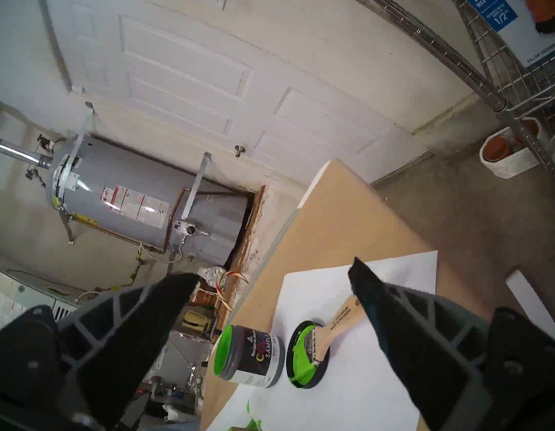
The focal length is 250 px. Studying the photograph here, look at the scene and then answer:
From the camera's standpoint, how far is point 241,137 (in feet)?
4.918

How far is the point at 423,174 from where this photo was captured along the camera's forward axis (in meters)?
1.237

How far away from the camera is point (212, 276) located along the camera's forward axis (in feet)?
6.177

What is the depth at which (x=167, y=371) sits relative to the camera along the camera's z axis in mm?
1468

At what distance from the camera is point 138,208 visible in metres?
1.653

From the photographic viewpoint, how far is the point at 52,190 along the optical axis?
1510mm

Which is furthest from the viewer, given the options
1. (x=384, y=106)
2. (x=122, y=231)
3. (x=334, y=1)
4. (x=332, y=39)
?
(x=122, y=231)

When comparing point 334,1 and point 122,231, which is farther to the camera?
point 122,231

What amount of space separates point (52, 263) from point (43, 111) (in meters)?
1.272

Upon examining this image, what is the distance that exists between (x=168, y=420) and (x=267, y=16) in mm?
2078

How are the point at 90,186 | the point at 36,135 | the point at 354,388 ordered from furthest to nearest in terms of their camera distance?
the point at 36,135, the point at 90,186, the point at 354,388

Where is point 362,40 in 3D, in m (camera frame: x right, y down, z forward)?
(0.288, -0.588, 0.765)

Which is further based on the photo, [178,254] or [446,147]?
[178,254]

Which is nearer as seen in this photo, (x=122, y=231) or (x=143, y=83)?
(x=143, y=83)

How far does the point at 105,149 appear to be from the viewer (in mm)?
1681

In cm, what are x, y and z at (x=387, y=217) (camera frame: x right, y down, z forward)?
(11.2, 0.2, 24.9)

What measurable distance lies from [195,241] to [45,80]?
1506 millimetres

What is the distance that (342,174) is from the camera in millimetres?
376

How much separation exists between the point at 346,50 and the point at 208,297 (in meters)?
1.722

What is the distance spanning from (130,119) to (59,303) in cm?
122.1

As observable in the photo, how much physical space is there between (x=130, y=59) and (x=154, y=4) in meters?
0.401

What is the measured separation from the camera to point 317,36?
2.603 feet

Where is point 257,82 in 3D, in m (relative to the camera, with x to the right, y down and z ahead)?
(-0.091, -0.603, 1.089)
